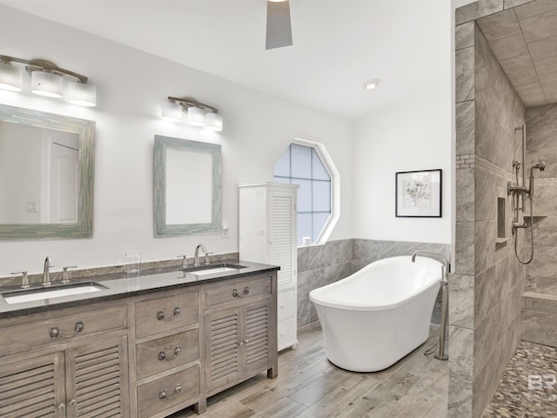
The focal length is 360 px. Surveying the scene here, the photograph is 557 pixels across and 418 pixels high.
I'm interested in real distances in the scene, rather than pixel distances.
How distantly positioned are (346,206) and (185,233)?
250cm

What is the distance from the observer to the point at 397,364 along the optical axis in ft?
10.4

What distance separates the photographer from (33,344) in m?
1.76

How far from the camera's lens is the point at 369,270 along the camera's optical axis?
13.3 ft

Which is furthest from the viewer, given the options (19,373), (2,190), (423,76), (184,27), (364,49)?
(423,76)

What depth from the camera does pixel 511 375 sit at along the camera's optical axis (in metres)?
2.67

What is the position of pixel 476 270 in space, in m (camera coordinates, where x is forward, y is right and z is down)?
(1.94, 1.07, 0.33)

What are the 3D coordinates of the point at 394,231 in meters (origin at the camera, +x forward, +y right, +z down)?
(4.58, 1.49, 0.29)

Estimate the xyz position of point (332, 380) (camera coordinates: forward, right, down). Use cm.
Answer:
(290, 43, 138)

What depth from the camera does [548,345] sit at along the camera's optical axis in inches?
129

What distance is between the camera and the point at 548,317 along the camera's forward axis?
3301 mm

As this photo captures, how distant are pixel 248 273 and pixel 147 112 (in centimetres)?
146

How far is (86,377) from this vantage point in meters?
1.92

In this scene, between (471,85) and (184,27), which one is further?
(184,27)

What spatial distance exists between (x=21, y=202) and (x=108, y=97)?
91 cm

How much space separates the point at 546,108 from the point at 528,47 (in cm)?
170

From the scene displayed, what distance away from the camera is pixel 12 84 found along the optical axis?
207 cm

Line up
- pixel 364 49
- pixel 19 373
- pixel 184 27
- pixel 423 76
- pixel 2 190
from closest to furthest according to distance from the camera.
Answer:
pixel 19 373
pixel 2 190
pixel 184 27
pixel 364 49
pixel 423 76

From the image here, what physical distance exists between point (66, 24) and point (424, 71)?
3.28 m

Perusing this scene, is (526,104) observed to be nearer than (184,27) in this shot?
No

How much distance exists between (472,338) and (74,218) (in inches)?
99.1

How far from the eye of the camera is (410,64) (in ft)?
11.7

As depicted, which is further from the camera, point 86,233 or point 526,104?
point 526,104
